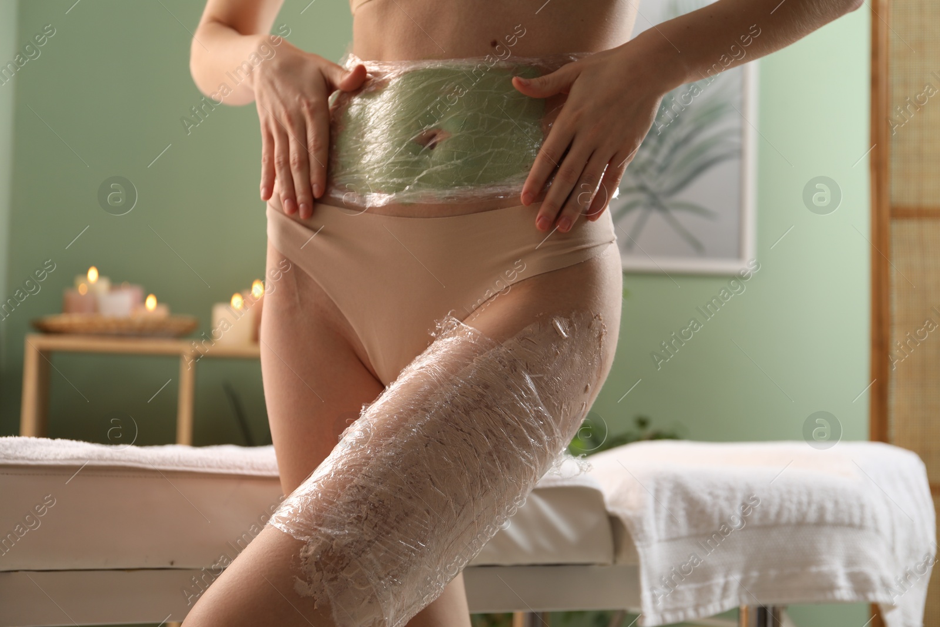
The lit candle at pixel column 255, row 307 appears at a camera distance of 2162 millimetres.
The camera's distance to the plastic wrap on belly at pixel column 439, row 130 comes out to 990 millimetres.
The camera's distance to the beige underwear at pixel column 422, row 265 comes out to 986 millimetres.
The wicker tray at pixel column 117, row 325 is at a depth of 2039 millimetres.
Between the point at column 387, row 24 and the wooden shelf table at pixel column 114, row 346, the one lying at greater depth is the wooden shelf table at pixel column 114, row 346.
